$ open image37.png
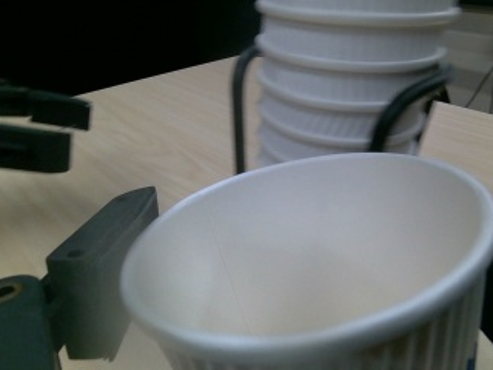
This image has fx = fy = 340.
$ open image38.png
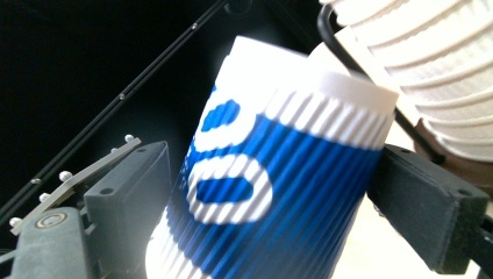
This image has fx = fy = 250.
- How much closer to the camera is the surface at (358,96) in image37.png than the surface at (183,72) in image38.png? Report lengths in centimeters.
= 115.6
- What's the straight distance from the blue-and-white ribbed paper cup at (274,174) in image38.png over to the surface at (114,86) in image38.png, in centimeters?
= 125.0
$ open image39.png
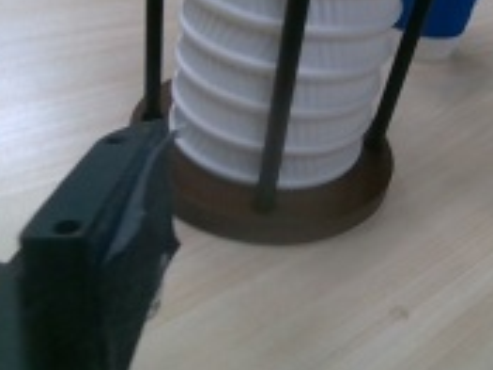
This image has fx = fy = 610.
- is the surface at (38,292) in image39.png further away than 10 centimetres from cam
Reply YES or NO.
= NO.
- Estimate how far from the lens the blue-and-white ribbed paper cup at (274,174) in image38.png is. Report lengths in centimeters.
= 6.0
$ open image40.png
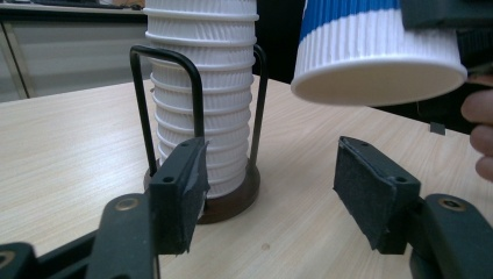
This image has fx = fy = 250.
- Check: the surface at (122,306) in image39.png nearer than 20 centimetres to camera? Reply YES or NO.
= YES.
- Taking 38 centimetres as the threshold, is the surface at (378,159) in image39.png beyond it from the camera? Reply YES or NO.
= NO.
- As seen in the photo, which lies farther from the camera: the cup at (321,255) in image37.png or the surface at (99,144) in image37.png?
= surface at (99,144) in image37.png
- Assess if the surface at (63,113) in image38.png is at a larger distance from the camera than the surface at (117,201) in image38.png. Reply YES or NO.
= YES.
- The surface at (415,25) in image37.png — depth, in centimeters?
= 10.8
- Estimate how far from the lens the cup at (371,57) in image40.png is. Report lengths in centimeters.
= 10.0
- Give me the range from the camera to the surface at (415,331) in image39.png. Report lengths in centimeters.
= 19.4
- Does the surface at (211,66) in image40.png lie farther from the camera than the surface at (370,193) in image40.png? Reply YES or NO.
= YES.
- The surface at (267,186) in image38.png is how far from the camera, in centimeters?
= 6.0
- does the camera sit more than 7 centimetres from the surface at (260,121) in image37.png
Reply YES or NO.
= YES.
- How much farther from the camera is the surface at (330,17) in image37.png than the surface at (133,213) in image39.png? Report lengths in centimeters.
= 2.7
